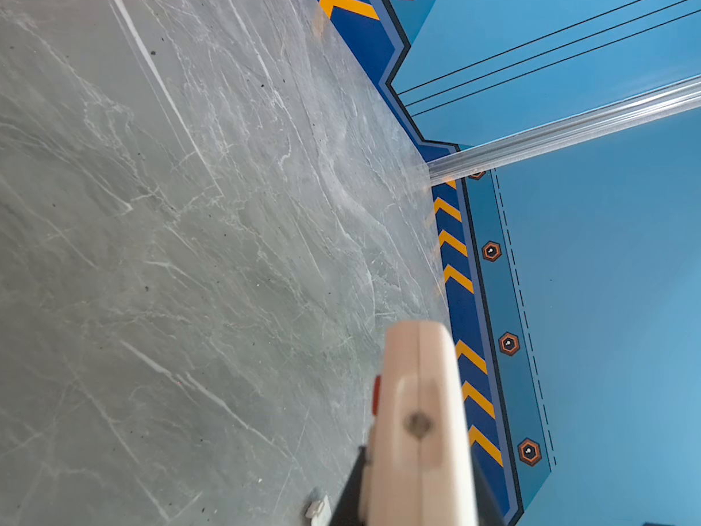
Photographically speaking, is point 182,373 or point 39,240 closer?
point 39,240

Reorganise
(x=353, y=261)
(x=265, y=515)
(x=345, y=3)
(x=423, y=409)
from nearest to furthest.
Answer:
(x=423, y=409), (x=265, y=515), (x=353, y=261), (x=345, y=3)

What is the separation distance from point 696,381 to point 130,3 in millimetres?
899

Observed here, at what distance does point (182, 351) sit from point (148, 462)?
5.3 cm

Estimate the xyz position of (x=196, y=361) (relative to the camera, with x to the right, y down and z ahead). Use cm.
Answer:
(-8.7, 5.4, 24.9)

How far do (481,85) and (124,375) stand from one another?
2.321 feet

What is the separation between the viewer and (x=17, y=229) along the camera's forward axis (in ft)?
0.614

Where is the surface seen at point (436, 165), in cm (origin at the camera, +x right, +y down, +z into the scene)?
(21.4, -22.3, 91.7)

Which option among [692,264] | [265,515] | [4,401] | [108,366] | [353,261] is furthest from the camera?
[692,264]

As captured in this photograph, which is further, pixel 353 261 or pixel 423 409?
pixel 353 261

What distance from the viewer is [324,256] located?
0.396 meters

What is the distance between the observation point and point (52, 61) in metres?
0.211

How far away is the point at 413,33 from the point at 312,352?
0.495 meters

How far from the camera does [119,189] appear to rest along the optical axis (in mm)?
228

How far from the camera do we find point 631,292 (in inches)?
27.01

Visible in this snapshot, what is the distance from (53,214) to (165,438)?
0.115 m

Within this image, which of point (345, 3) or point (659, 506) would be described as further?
point (659, 506)

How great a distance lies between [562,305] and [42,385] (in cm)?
80.0

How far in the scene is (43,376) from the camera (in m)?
0.186

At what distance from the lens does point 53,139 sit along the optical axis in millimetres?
205

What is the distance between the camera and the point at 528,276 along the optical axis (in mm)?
797

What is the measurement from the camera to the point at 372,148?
0.578 meters

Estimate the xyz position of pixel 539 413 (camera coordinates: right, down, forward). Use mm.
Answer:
(382, 283, 734)
